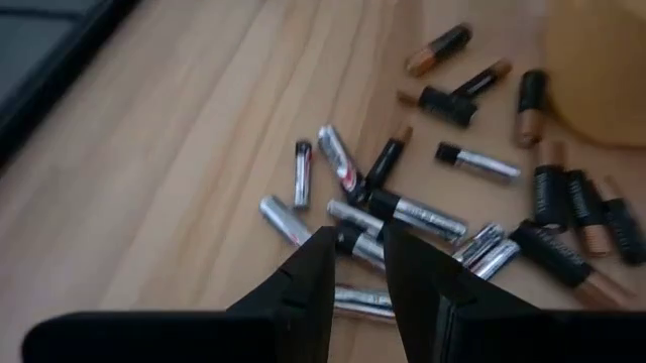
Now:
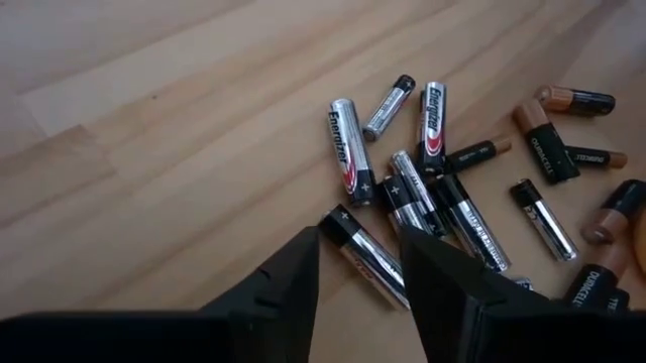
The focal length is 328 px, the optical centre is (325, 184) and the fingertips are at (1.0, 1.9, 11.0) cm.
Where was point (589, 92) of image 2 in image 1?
[442, 36]
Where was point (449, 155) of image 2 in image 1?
[367, 175]
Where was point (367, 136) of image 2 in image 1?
[300, 209]
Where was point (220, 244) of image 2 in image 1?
out of view
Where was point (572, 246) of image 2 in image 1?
[513, 166]
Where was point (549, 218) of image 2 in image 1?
[478, 158]
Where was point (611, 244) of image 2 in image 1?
[540, 141]
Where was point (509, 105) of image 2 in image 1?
[392, 94]
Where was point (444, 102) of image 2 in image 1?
[339, 139]
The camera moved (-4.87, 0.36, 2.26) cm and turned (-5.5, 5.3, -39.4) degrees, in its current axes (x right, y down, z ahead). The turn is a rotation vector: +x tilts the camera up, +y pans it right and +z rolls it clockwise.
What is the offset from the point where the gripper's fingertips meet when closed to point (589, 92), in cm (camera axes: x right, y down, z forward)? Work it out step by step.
Match in image 1: (442, 36)
Lens distortion: small
Corrected for the turn = (442, 36) rotated by (5.5, -5.3, 39.4) degrees = (491, 105)
Disparity in x = 491 − 589 = -98 px
Pixels from centre = 491 − 325 = 166 px
Depth = (focal length × move right − pixels from centre × move ahead) / disparity = (328 × (-4.87) − 166 × 2.26) / (-98) = (-1597.36 − 375.16) / (-98) = -1972.52 / (-98) = 20.1 cm
Right of the camera ≈ 16.5 cm
Down from the camera ≈ -5.8 cm
From the fingertips = (right, down, depth) − fingertips = (16.5, -5.8, 20.1) − (1.0, 1.9, 11.0) = (15.5, -7.7, 9.1) cm
Between the fingers? no
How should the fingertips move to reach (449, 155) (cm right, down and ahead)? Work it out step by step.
Match in image 1: (367, 175)
Lens distortion: small
Corrected for the turn = (367, 175) rotated by (5.5, -5.3, 39.4) degrees = (345, 165)
Disparity in x = 345 − 449 = -104 px
Pixels from centre = 345 − 325 = 20 px
Depth = (focal length × move right − pixels from centre × move ahead) / disparity = (328 × (-4.87) − 20 × 2.26) / (-104) = (-1597.36 − 45.2) / (-104) = -1642.56 / (-104) = 15.8 cm
Right of the camera = (x − centre x) × depth / focal length = (449 − 325) × 15.8 / 328 = 6.0 cm
Down from the camera = (y − centre y) × depth / focal length = (155 − 184) × 15.8 / 328 = -1.4 cm
From the fingertips = (right, down, depth) − fingertips = (6.0, -1.4, 15.8) − (1.0, 1.9, 11.0) = (5.0, -3.3, 4.8) cm
Between the fingers? no
